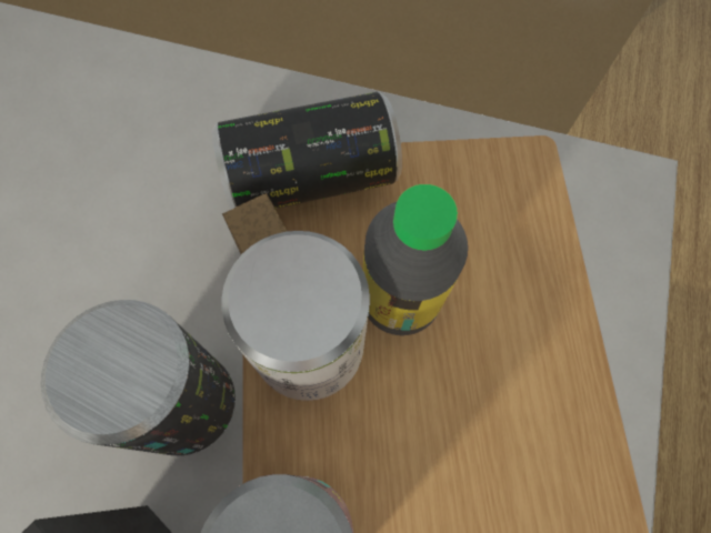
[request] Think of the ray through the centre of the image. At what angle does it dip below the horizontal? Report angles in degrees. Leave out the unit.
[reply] 69
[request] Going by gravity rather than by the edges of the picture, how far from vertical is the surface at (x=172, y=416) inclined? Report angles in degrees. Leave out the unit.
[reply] 1
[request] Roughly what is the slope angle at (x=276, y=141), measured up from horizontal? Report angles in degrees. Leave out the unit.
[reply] 12
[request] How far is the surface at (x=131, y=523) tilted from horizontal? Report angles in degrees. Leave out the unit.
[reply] 90
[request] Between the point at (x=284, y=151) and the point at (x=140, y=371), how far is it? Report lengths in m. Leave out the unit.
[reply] 0.172
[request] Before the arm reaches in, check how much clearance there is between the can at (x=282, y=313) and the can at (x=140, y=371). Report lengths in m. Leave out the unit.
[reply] 0.018
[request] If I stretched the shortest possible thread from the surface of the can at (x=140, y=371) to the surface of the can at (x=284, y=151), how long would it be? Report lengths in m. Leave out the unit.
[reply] 0.094
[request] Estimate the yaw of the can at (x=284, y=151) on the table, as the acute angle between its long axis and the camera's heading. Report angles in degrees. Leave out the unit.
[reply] 74
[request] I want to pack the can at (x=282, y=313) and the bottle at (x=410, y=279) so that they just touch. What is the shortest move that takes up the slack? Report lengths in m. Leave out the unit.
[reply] 0.008
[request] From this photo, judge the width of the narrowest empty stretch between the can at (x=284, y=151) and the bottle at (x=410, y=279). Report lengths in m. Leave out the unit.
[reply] 0.047
